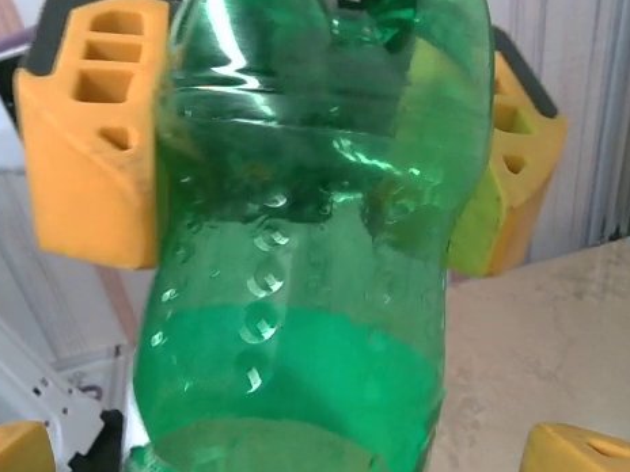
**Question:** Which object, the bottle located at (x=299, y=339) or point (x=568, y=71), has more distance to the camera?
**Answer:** point (x=568, y=71)

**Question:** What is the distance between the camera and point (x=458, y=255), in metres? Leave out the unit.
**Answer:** 0.103

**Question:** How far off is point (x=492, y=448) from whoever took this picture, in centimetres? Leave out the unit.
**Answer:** 55.7

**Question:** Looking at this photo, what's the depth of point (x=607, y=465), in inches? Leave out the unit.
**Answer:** 3.0

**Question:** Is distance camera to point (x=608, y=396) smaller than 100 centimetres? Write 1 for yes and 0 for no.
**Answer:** 1

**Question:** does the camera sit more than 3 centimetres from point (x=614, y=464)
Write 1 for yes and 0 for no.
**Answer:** 1

